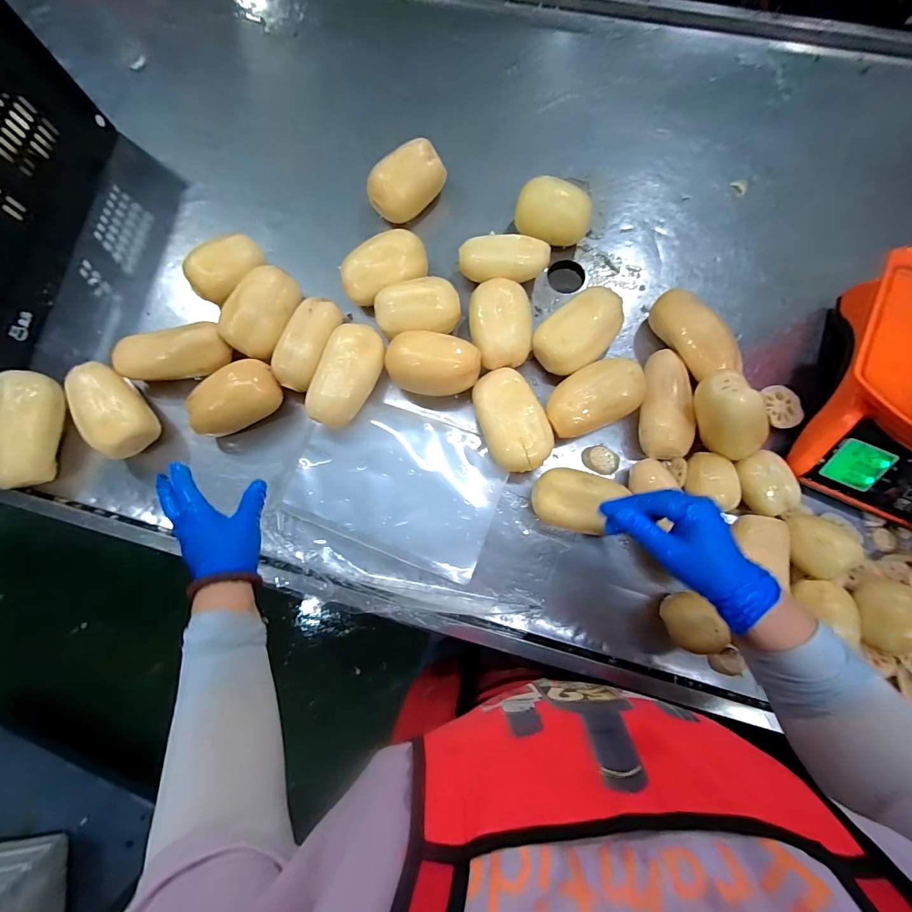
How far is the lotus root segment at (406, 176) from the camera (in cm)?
62.5
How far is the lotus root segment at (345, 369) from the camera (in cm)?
56.2
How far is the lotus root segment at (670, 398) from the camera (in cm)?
54.3
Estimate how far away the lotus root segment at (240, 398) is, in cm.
56.6
